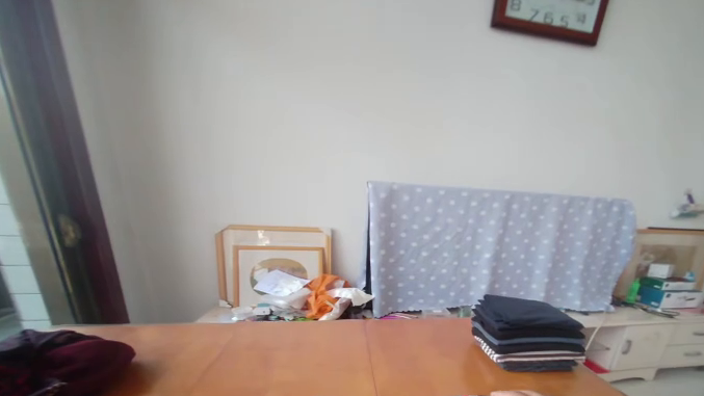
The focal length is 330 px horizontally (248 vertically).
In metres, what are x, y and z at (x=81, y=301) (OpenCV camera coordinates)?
(-1.016, 0.532, 1.367)

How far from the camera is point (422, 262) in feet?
4.598

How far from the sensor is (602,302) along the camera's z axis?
143.7 centimetres

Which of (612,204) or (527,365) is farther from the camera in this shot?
(612,204)

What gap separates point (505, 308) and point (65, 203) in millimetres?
1497

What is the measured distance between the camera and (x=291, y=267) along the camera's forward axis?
62.56 inches

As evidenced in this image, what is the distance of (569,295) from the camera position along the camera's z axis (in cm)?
146.5

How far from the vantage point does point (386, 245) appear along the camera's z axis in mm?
1365

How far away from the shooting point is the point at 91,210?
1.420 meters

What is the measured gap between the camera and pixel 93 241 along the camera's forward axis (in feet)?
4.563

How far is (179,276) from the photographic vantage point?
1.858 metres

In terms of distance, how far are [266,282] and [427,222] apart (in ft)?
2.715

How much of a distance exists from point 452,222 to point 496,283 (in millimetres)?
454

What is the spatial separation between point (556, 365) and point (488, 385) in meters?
0.157

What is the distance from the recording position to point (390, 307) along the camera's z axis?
1.367 m

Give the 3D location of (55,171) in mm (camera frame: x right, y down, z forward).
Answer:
(-939, -79, 1352)

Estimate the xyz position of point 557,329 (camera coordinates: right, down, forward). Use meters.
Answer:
(0.388, 0.317, 0.516)

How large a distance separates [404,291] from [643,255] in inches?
63.55

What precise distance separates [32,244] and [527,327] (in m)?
1.639
